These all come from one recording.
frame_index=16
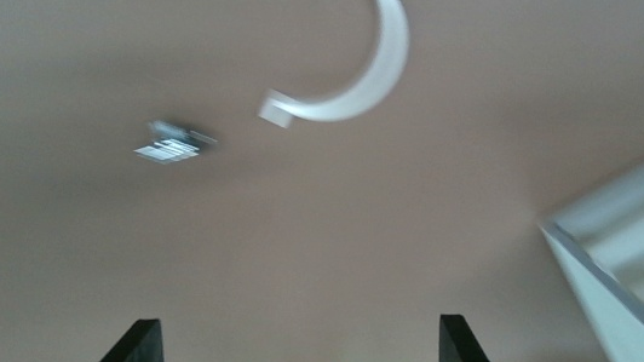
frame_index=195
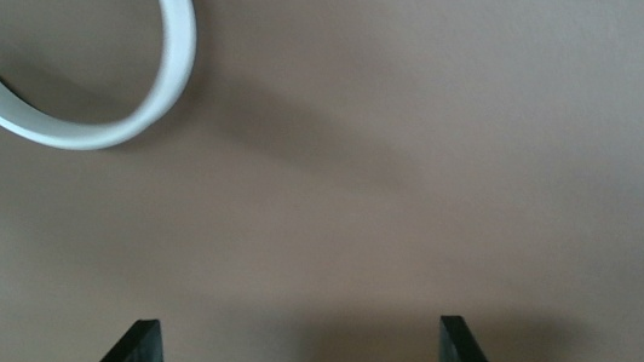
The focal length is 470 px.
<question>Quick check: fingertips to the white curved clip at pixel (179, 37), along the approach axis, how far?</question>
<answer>approx. 131 mm</answer>
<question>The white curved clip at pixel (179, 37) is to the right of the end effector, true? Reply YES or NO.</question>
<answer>NO</answer>
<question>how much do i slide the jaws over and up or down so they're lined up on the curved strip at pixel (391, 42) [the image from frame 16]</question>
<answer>68 mm to the right, 142 mm up</answer>
